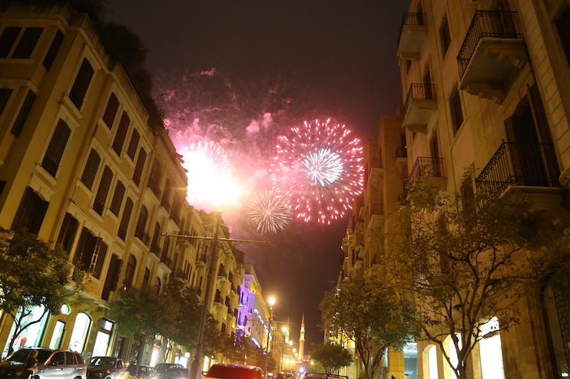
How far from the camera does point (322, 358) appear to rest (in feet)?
152

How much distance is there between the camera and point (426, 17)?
22610 mm

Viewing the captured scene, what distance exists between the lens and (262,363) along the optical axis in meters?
67.0

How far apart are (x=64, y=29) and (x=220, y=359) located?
168 ft

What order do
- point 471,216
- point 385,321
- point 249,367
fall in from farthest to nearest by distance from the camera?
point 385,321 > point 249,367 > point 471,216

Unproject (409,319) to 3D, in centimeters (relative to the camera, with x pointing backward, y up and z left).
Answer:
(-1039, -325, -311)

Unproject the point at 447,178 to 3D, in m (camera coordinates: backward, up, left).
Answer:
(-17.86, 0.48, -6.97)

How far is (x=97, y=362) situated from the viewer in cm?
1855

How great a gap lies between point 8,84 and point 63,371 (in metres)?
13.1

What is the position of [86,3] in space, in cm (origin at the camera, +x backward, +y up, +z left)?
(-2238, 1009, 1075)

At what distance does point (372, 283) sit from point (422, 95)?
12.2m

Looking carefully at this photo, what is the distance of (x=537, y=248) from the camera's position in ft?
31.5

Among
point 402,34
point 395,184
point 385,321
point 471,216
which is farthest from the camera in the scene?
point 395,184

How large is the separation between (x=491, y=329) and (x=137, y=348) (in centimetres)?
2096

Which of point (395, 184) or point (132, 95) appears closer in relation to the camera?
point (132, 95)

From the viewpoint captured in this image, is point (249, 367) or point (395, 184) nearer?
point (249, 367)

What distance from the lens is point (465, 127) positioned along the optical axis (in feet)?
52.4

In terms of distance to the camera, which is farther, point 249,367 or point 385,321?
point 385,321

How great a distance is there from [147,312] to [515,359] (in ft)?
67.2

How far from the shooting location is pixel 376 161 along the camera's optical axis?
3602 centimetres

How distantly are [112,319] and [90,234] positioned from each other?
6408 mm

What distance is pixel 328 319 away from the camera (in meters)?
22.6

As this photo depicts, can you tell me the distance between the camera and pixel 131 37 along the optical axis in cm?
2607
